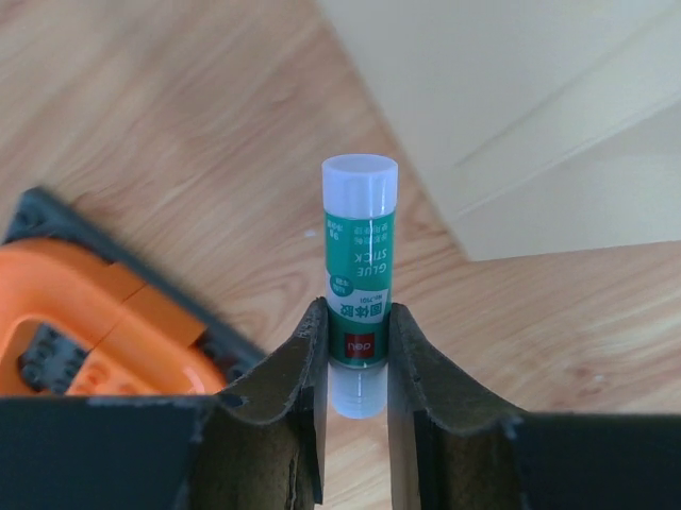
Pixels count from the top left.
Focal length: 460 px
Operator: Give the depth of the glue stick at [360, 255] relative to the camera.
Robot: 12.1 cm
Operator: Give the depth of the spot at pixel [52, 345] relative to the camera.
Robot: 23.0 cm
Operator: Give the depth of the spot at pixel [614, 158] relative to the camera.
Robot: 15.2 cm
